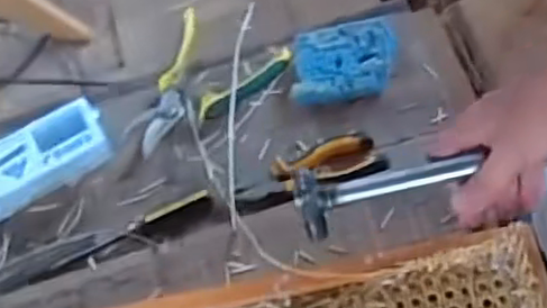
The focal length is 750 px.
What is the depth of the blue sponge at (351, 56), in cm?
80.6
